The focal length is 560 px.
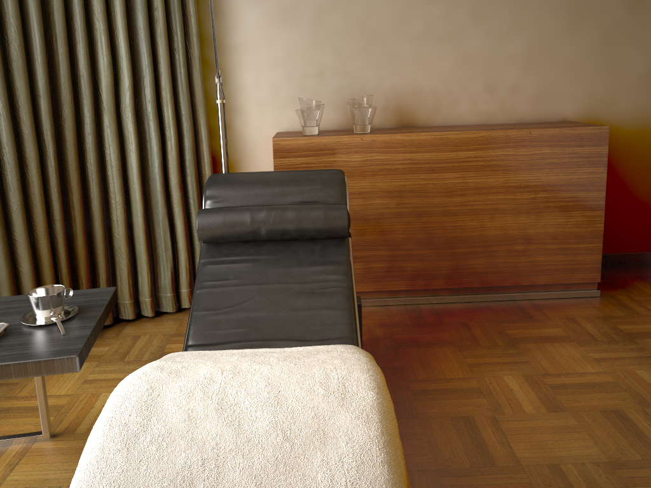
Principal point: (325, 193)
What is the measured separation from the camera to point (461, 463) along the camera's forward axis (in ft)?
5.59

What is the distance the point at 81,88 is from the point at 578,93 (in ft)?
8.59

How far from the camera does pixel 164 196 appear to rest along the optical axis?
2814mm

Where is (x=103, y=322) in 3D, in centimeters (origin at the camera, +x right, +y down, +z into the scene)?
(-65, 38, 164)

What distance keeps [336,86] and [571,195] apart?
1.37 meters

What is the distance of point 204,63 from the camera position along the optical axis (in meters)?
3.12

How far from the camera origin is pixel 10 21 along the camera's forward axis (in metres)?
2.26

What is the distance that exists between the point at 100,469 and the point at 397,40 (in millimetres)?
2613

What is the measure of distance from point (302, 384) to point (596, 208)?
2.21 m

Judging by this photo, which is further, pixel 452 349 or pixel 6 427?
pixel 452 349

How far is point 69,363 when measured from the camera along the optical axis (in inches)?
53.5

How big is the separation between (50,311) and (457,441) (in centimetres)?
130

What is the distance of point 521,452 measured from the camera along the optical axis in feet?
5.73

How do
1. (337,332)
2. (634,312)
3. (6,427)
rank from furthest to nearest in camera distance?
1. (634,312)
2. (6,427)
3. (337,332)

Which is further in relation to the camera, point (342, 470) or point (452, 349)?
point (452, 349)

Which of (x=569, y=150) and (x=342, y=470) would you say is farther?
(x=569, y=150)

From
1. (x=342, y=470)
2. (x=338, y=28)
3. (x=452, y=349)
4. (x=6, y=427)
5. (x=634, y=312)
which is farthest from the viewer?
(x=338, y=28)

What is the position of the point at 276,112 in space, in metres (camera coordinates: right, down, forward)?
(-0.27, -0.46, 3.17)

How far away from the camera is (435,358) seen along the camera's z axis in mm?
2363

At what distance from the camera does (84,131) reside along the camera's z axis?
2575mm

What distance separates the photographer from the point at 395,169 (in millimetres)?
2800

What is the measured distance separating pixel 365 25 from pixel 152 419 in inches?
97.2

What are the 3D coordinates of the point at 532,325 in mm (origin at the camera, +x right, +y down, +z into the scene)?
(976, 620, 2648)
